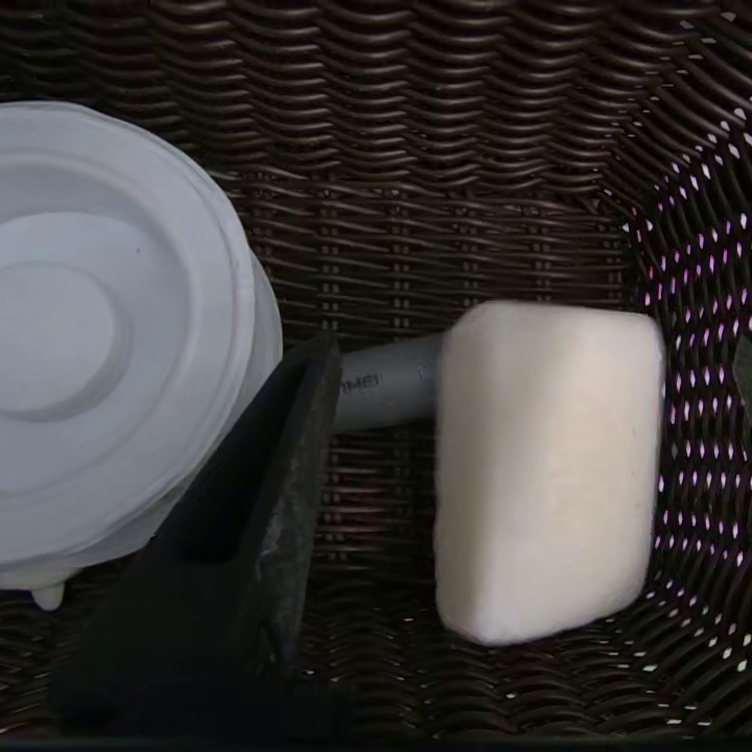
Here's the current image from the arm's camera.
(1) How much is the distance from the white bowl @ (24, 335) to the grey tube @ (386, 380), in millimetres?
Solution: 91 millimetres.
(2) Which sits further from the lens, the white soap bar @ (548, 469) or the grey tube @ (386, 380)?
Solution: The grey tube.
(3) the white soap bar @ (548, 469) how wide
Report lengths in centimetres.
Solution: 6.1 centimetres.
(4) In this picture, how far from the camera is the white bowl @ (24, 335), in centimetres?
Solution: 16.3 centimetres.
